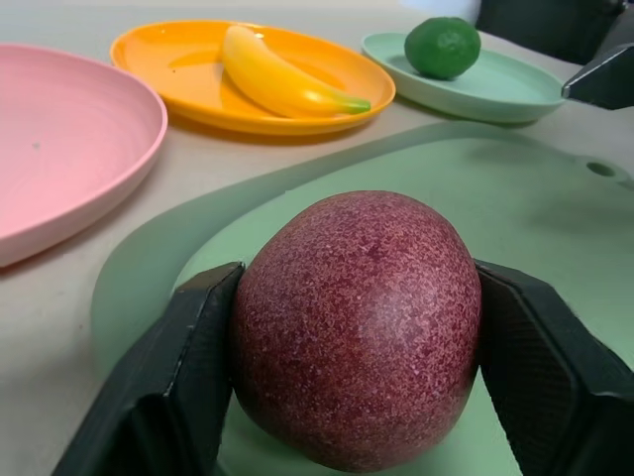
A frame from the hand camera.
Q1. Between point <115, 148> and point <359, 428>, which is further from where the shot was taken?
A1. Point <115, 148> is farther.

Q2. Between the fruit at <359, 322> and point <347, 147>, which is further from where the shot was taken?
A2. Point <347, 147> is farther.

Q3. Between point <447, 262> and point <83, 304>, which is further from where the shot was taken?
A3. Point <83, 304> is farther.

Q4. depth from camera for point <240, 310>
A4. I'd estimate 8.0 centimeters.

